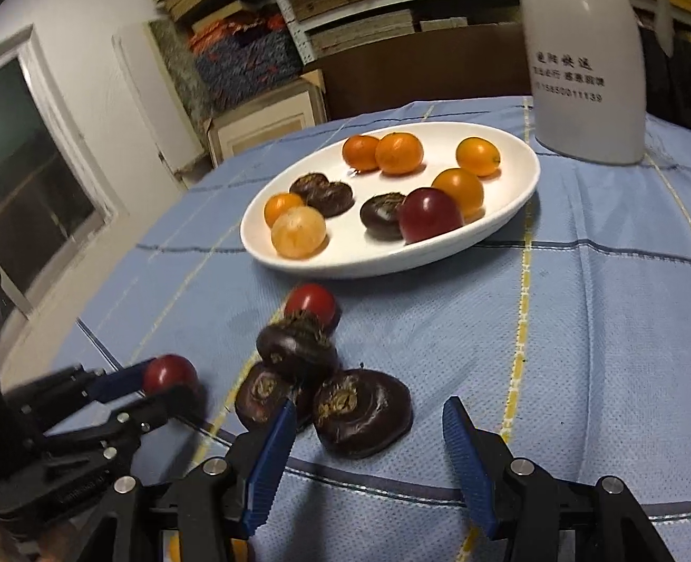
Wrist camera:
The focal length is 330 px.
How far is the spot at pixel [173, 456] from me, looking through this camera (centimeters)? About 16.5 cm.
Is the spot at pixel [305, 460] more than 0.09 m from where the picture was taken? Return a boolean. True
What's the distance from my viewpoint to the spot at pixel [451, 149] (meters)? About 0.309 m.
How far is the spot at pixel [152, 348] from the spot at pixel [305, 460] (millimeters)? About 204 mm.
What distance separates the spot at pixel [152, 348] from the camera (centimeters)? About 26.2 cm.
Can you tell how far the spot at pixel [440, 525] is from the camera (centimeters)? About 9.7 cm.
